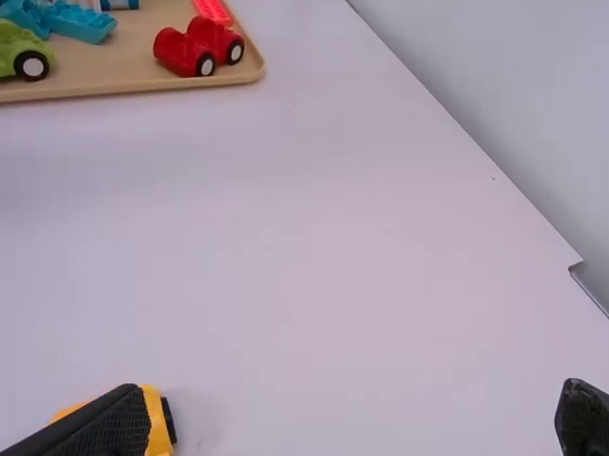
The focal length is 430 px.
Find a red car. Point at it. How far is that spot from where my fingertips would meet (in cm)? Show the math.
Where the fingertips would meet: at (351, 405), depth ≈ 9.5 cm
Red car: at (191, 54), depth ≈ 43.7 cm
Forward = object depth - fingertip depth = 43.7 - 9.5 = 34.2 cm
Right of the fingertips ≈ -16.3 cm
Down from the fingertips ≈ -23.7 cm
Distance = sqrt(forward^2 + right^2 + down^2) = sqrt(34.2^2 + (-16.3)^2 + (-23.7)^2) = 44.7 cm
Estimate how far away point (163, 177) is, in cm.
36.6
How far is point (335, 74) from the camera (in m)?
0.529
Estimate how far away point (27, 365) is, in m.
0.253
